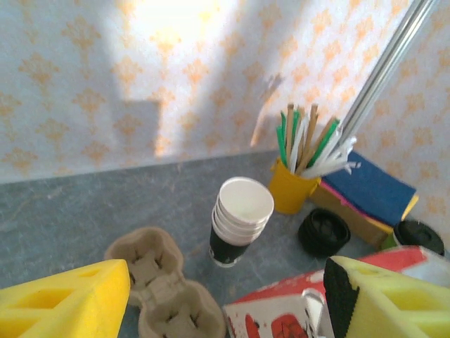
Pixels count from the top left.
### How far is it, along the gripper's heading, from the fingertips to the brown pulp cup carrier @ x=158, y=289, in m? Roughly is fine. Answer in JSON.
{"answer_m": 0.21}

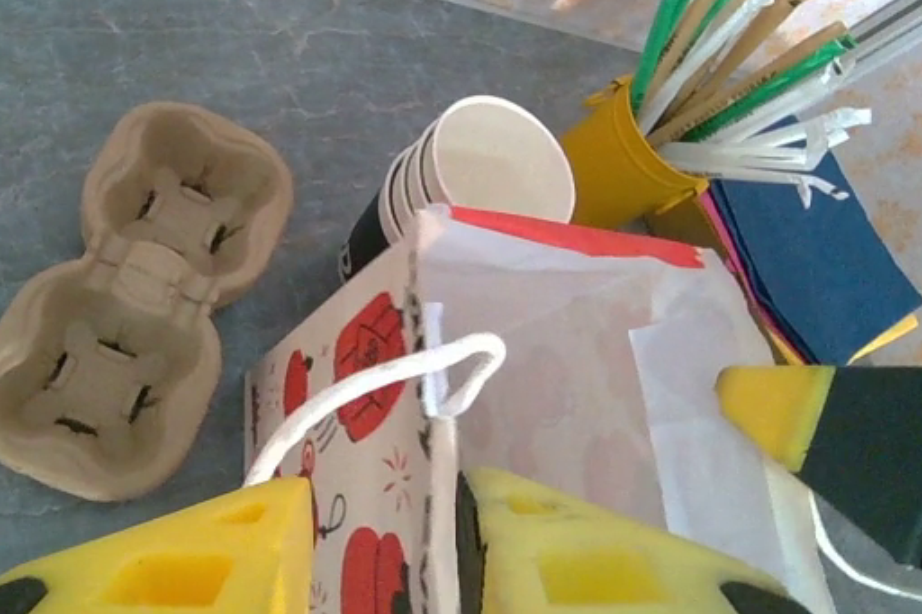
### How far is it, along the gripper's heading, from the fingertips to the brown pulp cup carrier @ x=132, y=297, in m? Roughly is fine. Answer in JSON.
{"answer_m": 0.24}

